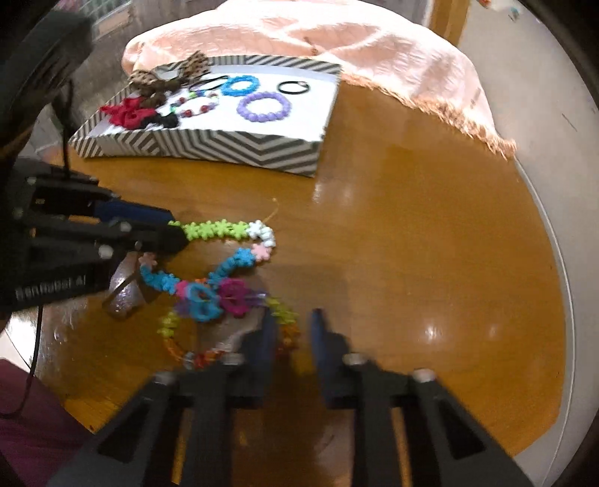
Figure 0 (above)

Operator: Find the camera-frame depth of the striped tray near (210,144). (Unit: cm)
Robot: 16.2
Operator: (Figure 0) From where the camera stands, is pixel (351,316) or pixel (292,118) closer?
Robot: pixel (351,316)
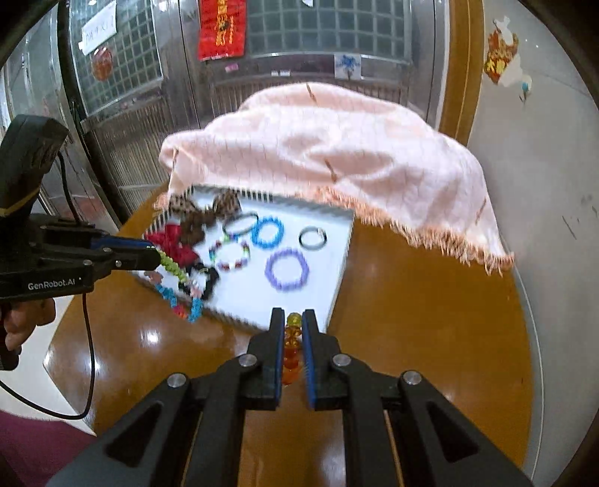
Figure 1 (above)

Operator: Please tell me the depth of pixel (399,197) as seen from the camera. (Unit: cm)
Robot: 37.2
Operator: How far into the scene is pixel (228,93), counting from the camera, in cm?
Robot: 60.8
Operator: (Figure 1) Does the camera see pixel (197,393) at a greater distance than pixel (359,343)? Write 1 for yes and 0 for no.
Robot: 0
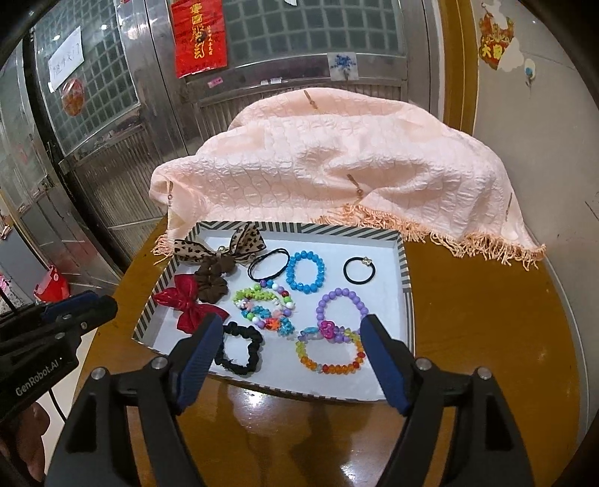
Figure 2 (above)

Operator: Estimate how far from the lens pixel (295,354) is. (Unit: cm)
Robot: 24.0
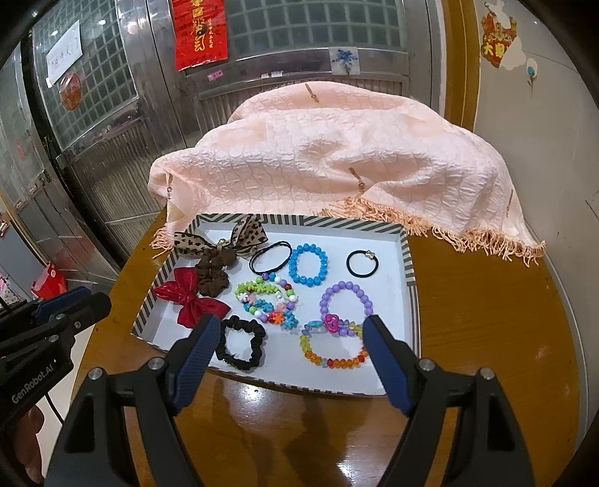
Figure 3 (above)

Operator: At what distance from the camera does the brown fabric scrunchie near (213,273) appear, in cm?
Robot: 30.1
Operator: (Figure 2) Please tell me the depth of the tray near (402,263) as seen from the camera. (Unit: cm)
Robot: 26.9
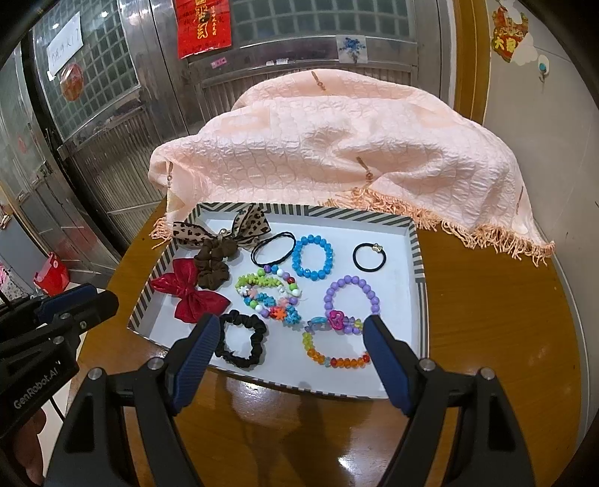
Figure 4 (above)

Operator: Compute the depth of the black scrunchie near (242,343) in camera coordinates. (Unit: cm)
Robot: 23.6
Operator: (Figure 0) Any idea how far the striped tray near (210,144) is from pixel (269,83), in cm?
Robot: 18.3
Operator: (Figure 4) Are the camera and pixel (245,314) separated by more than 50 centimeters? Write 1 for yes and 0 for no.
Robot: 0
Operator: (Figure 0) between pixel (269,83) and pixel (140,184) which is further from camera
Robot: pixel (269,83)
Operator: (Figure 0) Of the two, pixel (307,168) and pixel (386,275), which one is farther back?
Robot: pixel (307,168)
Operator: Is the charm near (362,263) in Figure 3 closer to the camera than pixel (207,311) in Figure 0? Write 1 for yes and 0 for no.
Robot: 0
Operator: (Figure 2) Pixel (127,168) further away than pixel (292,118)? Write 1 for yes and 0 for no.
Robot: 1
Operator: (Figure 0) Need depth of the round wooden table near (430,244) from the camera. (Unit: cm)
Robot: 15.4
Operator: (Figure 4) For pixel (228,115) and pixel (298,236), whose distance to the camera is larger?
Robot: pixel (228,115)
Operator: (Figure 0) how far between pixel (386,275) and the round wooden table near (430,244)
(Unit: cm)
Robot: 5.1
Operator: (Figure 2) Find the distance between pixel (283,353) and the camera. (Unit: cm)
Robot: 24.3
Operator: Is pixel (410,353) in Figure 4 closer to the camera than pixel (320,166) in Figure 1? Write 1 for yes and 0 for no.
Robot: 1
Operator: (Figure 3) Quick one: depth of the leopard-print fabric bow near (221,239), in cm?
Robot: 35.1
